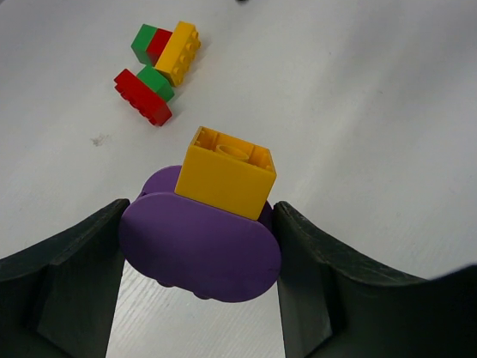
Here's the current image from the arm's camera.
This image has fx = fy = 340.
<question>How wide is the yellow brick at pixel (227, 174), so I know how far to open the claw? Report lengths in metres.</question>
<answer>0.030 metres</answer>
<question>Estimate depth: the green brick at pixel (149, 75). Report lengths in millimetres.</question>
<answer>350 millimetres</answer>
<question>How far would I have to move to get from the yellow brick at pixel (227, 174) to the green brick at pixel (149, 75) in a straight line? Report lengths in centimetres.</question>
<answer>26.7 centimetres</answer>
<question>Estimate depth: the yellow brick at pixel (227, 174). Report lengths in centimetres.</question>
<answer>11.2 centimetres</answer>
